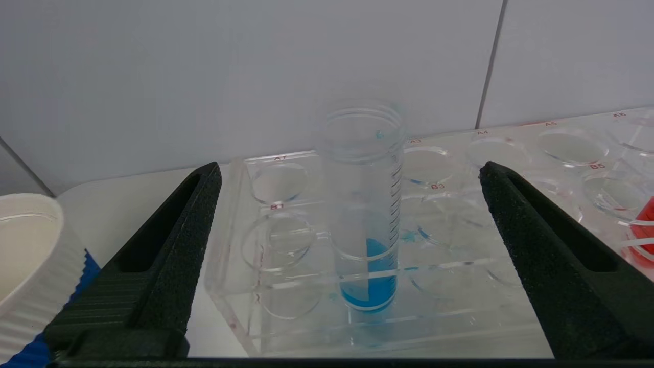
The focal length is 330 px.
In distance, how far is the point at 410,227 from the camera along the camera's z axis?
0.731ft

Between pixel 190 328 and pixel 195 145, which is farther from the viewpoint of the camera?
pixel 195 145

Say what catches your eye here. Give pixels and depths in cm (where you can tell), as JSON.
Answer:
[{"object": "blue-pigment tube", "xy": [364, 214]}, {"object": "white ribbed cup", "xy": [25, 260], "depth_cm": 14.3}]

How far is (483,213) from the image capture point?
217 mm

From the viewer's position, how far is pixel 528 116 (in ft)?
0.97

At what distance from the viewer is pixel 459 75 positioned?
0.27 meters

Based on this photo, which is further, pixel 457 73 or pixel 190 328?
pixel 457 73

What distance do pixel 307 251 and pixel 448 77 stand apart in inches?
7.02

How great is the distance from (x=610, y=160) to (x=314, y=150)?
0.24 m

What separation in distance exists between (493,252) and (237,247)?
0.17m

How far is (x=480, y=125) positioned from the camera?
0.30m

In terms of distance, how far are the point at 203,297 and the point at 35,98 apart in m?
0.20

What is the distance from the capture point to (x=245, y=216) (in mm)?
255

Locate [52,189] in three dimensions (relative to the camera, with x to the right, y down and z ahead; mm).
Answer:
(-261, 8, 315)

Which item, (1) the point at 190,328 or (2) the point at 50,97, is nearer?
(1) the point at 190,328

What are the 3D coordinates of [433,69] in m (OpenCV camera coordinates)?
(0.087, -0.088, 0.260)

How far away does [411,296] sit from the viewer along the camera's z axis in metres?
0.19

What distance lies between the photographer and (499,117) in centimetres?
29.5
